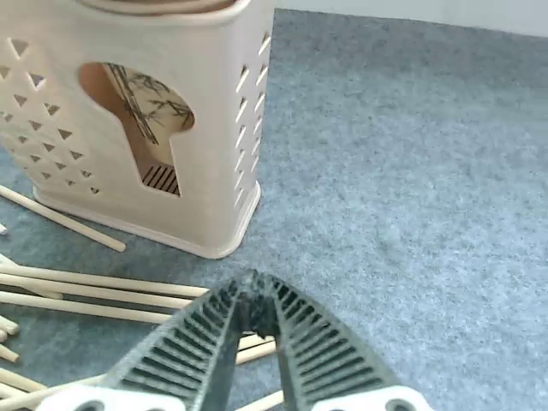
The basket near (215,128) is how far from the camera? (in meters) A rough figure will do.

0.16 m

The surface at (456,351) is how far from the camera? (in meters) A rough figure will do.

0.22 m

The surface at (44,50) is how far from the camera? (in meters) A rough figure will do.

0.14 m

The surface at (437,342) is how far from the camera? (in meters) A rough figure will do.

0.23 m

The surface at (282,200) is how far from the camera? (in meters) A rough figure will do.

0.27 m

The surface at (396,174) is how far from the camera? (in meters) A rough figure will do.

0.30 m

